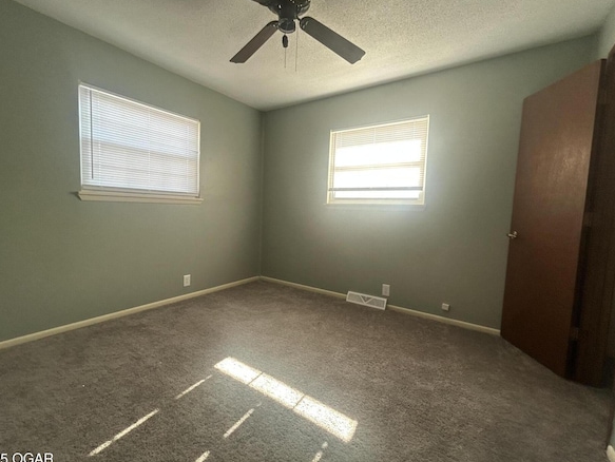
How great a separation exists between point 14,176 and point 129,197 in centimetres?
80

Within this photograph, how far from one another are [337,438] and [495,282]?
216 cm

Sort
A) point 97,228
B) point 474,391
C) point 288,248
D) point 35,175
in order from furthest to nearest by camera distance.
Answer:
point 288,248, point 97,228, point 35,175, point 474,391

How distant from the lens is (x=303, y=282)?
3832mm

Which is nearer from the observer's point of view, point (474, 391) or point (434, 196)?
point (474, 391)

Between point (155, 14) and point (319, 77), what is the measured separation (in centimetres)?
161

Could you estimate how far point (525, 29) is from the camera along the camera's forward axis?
2.05m

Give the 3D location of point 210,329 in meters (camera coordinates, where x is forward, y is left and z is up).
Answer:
(2.41, 0.92, -0.93)

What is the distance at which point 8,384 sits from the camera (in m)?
1.55

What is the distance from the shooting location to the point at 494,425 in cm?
144

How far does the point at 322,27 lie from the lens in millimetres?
1616

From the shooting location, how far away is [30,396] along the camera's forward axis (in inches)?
57.6

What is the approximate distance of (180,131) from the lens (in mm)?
3023

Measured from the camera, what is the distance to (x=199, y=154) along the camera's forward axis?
3212mm

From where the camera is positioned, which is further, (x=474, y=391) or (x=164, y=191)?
(x=164, y=191)

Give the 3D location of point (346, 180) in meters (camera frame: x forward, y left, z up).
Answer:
(3.42, -0.51, 0.67)

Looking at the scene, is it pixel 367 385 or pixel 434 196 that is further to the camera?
pixel 434 196

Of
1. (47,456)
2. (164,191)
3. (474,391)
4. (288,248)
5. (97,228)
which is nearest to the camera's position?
(47,456)

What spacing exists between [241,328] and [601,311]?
8.98ft

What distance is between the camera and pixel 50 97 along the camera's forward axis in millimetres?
2055

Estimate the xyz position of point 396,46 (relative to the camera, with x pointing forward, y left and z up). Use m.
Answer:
(2.32, -0.79, 1.65)

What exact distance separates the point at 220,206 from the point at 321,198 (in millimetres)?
1400

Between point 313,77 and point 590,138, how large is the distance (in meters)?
2.41
